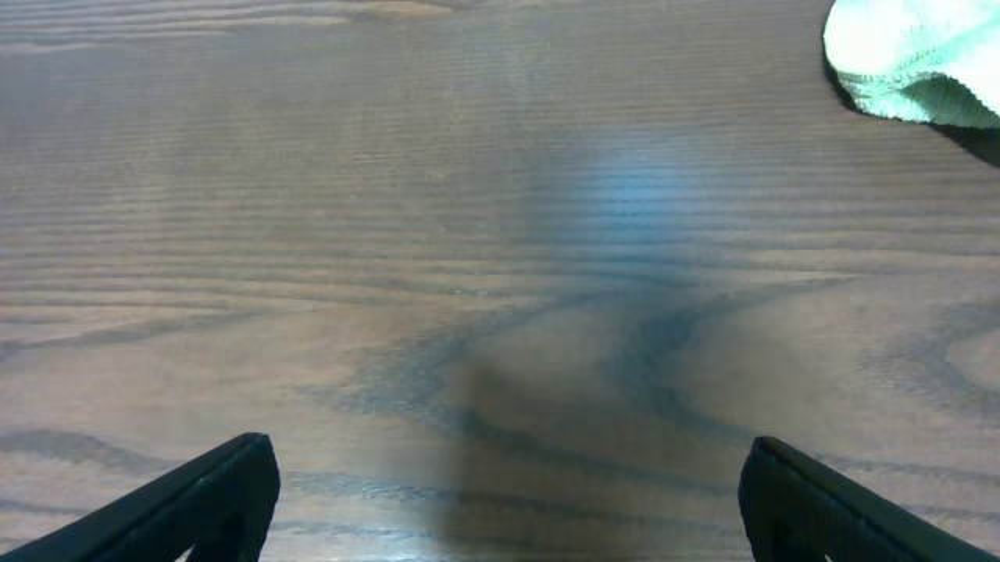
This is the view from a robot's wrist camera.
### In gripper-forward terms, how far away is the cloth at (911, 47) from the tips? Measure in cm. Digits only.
19.1

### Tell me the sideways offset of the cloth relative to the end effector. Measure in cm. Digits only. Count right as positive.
+19.2

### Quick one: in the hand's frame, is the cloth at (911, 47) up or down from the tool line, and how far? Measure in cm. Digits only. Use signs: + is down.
-6.7

